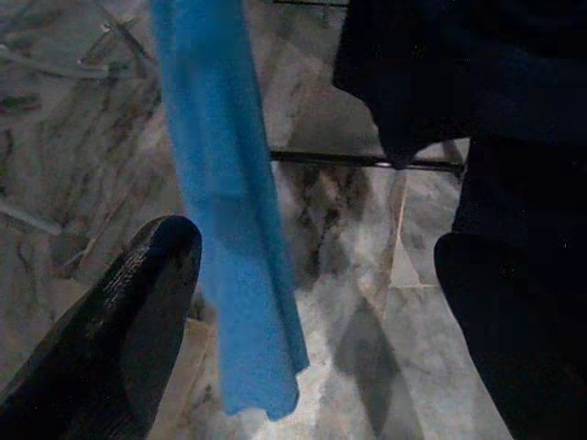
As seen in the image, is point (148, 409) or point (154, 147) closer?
point (148, 409)

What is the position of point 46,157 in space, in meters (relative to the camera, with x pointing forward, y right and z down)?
(0.836, -0.570, -0.144)

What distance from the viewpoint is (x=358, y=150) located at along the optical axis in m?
0.87

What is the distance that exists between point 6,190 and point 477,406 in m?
1.02

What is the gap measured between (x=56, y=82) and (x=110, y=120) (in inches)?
7.85

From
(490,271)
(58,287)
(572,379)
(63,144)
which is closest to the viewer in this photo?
(572,379)

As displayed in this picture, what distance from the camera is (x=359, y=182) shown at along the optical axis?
826 millimetres

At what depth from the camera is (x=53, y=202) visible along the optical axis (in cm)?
78.4

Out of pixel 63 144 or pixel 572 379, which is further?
pixel 63 144

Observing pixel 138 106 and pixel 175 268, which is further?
pixel 138 106

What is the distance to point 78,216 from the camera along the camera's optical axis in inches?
30.35

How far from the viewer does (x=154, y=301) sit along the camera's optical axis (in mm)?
69

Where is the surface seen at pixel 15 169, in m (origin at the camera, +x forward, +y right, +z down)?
(0.818, -0.627, -0.114)

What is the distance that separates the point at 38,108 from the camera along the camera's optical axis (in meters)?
0.90

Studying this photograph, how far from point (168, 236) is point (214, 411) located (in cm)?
61.9

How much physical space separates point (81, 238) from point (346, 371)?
0.58 metres

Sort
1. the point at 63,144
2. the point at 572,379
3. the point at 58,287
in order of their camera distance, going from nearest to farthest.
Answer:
1. the point at 572,379
2. the point at 58,287
3. the point at 63,144

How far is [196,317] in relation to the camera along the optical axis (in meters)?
0.68

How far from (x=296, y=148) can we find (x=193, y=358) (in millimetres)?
502

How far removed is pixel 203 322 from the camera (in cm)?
67.6

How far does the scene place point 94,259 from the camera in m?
0.73

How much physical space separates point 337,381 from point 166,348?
61.7 cm

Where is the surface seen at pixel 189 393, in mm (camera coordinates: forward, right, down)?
(619, -180, 292)
